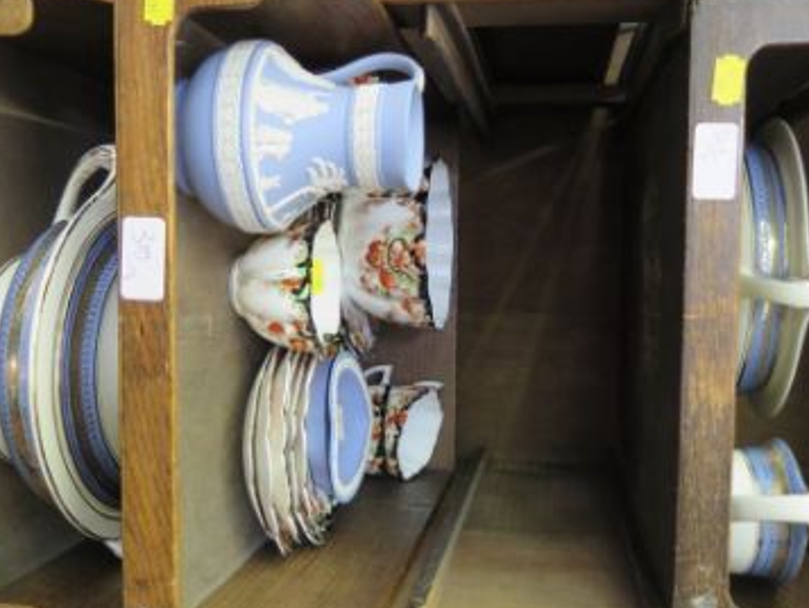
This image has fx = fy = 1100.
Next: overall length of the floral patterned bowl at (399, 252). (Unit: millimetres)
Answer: 129mm.
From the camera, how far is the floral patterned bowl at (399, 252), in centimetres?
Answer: 85.0cm.
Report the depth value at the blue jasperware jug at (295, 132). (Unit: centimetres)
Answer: 65.9cm.
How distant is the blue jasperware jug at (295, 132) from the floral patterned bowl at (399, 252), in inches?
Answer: 8.2in.
